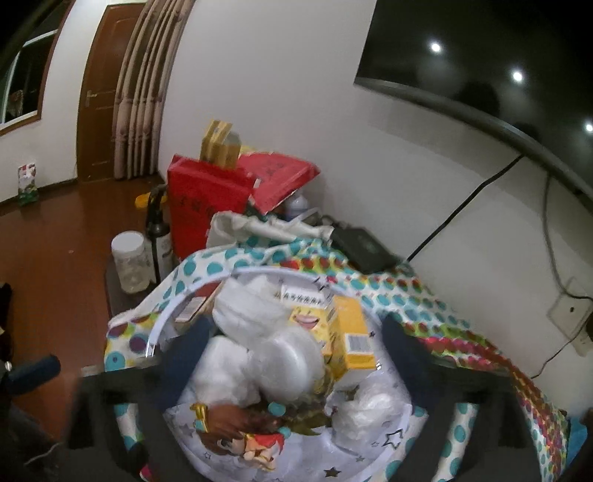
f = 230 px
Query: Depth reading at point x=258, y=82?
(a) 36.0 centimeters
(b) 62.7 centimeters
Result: (b)
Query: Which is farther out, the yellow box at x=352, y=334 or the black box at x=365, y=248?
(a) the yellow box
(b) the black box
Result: (b)
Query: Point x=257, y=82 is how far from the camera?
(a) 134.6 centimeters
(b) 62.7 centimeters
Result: (b)
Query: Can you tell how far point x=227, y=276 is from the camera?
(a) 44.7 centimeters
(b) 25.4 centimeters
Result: (b)
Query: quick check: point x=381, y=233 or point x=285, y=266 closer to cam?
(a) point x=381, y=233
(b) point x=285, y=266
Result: (b)
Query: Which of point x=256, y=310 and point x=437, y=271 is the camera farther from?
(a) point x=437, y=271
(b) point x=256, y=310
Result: (a)
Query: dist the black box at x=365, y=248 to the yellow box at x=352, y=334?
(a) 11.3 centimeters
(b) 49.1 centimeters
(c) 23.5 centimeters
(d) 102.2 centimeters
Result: (c)
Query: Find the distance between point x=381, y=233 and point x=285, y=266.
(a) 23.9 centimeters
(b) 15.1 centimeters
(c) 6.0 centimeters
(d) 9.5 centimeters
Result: (a)
